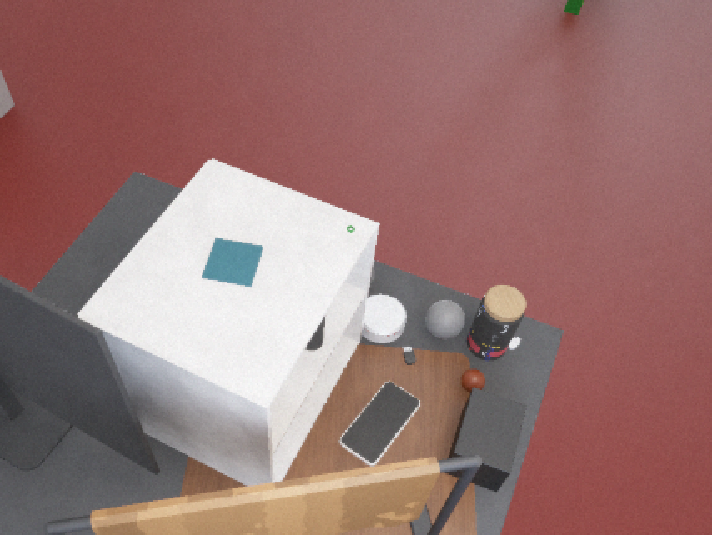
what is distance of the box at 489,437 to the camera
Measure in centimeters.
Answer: Approximately 102 cm.
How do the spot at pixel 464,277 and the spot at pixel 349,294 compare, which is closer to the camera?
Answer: Closer: the spot at pixel 349,294
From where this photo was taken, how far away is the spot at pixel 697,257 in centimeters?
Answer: The camera is 252 cm from the spot at pixel 697,257.
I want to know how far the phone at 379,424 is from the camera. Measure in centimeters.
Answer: I'd say 110 cm.
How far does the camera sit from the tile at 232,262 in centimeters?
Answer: About 89 cm.
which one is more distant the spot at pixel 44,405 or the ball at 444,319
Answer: The ball at 444,319 is deeper.
